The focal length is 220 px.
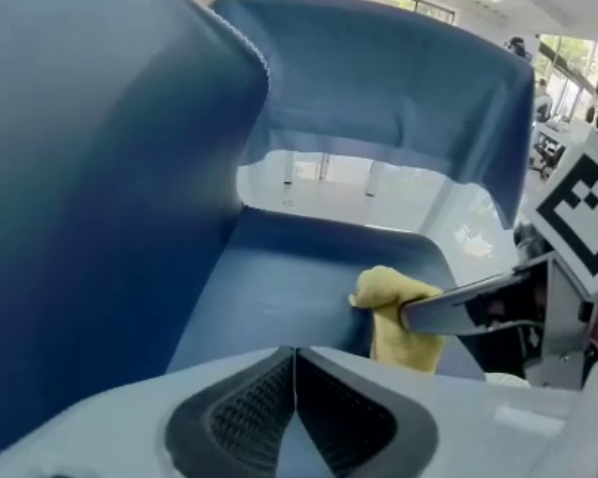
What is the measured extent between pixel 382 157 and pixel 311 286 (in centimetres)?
32.2

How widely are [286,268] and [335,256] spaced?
0.08 metres

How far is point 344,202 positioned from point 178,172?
3.657 feet

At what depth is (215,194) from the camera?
283 mm

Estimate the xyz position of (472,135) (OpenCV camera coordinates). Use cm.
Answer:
(36.3, -21.6, 37.5)

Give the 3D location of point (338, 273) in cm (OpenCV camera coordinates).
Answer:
(5.7, 4.9, 31.6)

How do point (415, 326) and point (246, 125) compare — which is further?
point (246, 125)

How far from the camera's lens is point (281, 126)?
41.4cm

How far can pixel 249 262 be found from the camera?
30.7 centimetres

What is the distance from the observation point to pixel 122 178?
0.14 m

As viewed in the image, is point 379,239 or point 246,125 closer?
point 246,125

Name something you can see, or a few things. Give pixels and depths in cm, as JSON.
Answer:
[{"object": "cloth", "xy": [392, 311], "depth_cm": 19.1}]

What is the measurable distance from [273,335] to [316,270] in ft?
0.37

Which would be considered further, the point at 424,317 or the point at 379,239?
the point at 379,239

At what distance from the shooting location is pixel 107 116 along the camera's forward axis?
0.370ft

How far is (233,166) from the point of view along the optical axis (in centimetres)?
32.2

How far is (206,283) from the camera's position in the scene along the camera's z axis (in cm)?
27.1

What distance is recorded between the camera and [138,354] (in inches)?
6.00
